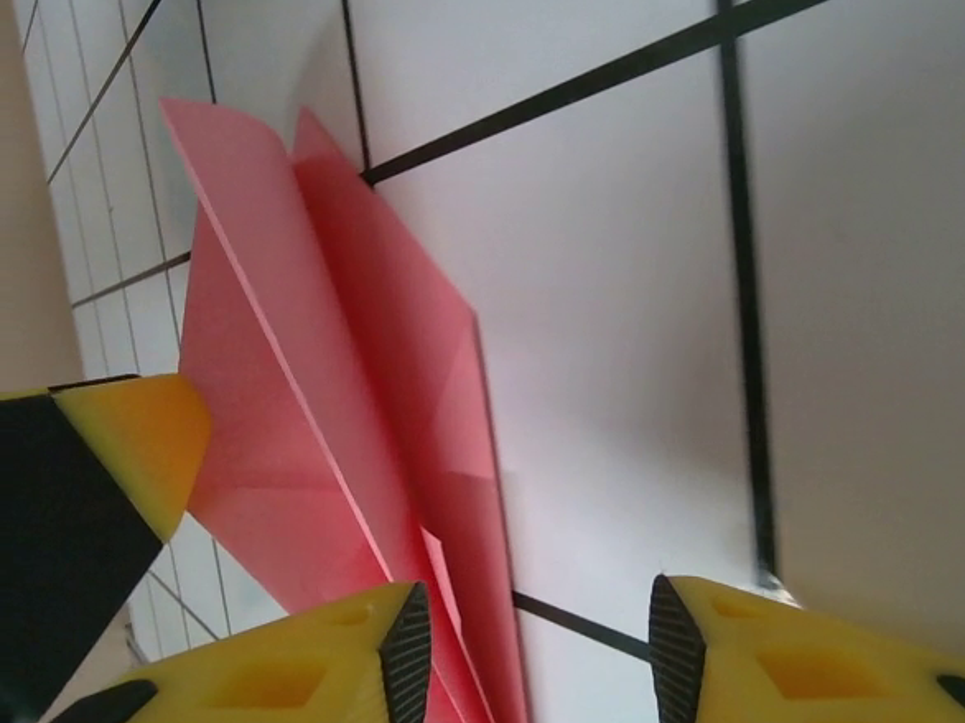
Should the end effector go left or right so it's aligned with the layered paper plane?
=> left
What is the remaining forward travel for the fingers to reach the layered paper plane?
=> ~7.0 centimeters
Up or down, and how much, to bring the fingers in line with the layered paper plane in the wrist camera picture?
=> up 0.8 centimeters
